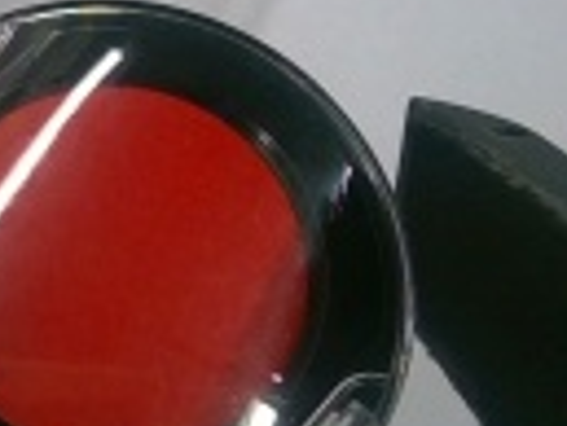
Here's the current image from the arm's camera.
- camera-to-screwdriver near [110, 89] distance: Not found.
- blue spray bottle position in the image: Can't see any blue spray bottle.
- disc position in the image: [107, 287]
